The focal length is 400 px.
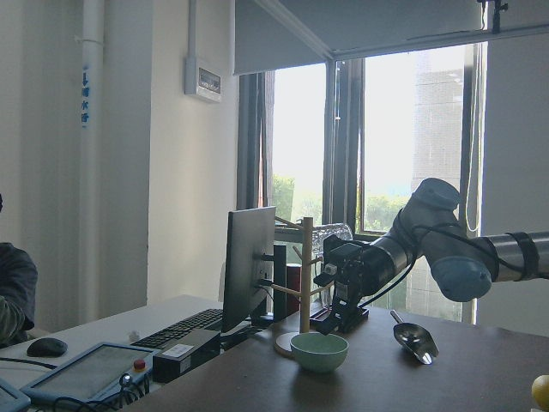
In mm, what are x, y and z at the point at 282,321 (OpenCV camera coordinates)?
(24, 349, 1234)

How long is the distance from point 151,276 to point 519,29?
2.130m

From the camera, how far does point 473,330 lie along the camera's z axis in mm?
1226

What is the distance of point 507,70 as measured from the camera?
215.5 cm

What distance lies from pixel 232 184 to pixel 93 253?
3.826ft

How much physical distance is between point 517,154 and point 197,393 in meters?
2.098

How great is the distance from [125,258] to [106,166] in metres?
0.590

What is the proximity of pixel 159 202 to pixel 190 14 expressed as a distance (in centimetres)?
127.5

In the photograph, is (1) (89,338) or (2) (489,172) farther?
(2) (489,172)

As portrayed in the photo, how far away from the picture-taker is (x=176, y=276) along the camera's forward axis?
2.599 metres

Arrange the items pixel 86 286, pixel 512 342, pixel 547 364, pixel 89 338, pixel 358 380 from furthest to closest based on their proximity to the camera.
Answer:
1. pixel 86 286
2. pixel 89 338
3. pixel 512 342
4. pixel 547 364
5. pixel 358 380

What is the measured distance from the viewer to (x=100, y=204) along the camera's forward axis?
2487 mm

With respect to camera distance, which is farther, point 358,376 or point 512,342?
point 512,342

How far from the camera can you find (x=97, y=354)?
1.092 m

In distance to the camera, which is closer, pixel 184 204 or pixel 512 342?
pixel 512 342

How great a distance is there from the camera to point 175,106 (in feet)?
8.335

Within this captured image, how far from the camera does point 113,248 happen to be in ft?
8.121

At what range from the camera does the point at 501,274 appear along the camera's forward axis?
69.1 centimetres

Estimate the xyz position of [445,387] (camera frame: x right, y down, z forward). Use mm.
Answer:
(361, 379, 842)

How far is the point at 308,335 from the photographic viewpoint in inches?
38.53

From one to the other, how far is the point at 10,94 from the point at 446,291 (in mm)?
2570

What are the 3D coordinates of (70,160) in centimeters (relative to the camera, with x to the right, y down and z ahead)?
(-128.8, -30.5, 251.7)

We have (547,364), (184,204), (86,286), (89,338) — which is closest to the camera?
(547,364)
